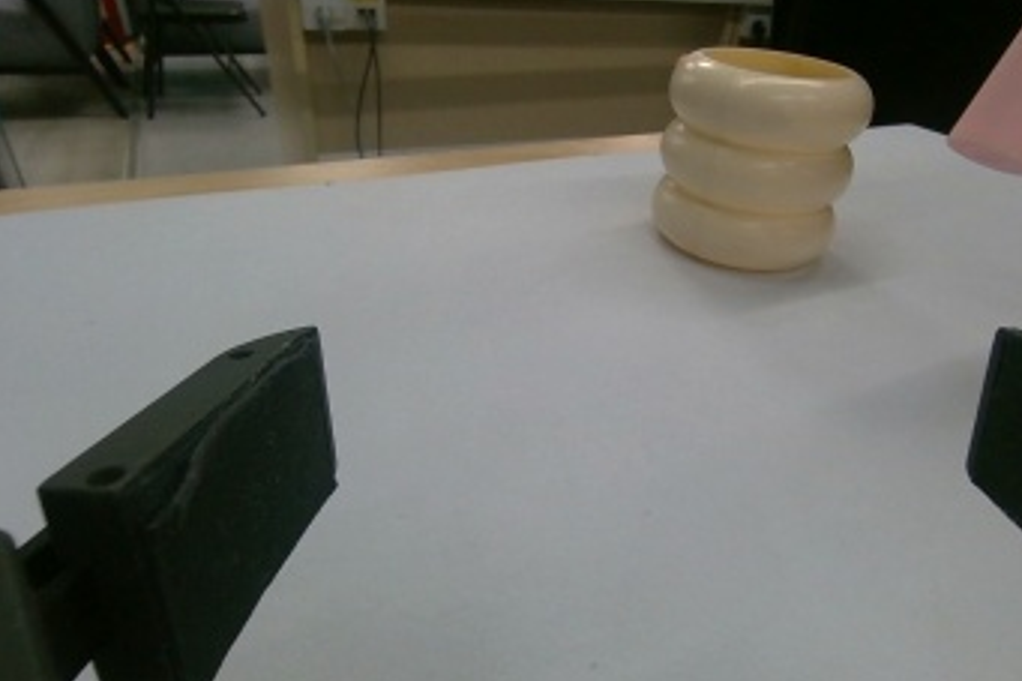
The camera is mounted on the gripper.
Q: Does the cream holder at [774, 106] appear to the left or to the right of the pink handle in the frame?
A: Left
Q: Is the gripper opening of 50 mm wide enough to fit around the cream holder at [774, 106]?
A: No
